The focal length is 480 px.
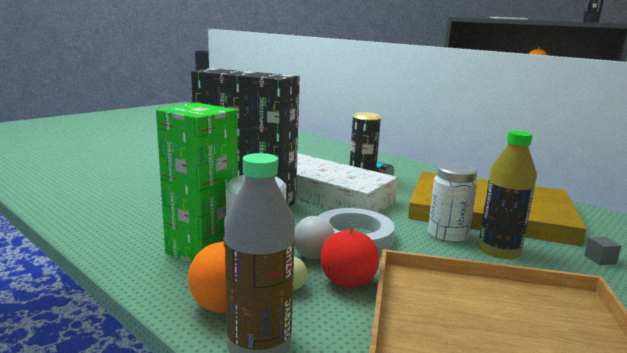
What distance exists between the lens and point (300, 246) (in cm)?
61.4

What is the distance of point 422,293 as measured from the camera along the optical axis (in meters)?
0.563

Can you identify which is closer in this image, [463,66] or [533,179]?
[533,179]

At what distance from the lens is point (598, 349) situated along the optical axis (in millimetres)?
478

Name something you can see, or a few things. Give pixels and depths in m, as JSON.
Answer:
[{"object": "can", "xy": [364, 141], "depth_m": 0.895}, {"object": "bottle", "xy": [509, 199], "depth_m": 0.633}, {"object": "ball", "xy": [312, 236], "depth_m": 0.607}, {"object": "block", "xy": [602, 251], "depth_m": 0.646}]

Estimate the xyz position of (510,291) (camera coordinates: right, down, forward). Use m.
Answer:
(0.236, 0.137, 0.575)

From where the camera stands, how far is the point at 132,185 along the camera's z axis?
2.876 feet

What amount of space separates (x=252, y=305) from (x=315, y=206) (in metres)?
0.401

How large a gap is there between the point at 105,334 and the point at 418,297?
1.178 m

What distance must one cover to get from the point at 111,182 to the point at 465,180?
62.4 cm

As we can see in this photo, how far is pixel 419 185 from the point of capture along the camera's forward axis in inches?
33.53

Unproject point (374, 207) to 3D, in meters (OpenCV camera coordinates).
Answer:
(0.100, 0.051, 0.782)

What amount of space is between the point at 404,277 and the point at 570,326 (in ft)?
0.606

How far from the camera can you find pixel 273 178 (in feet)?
1.360

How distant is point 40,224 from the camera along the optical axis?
27.74 inches

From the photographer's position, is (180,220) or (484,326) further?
(180,220)

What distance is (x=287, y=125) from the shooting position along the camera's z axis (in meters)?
0.745

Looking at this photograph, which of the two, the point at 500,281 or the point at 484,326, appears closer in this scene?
the point at 484,326
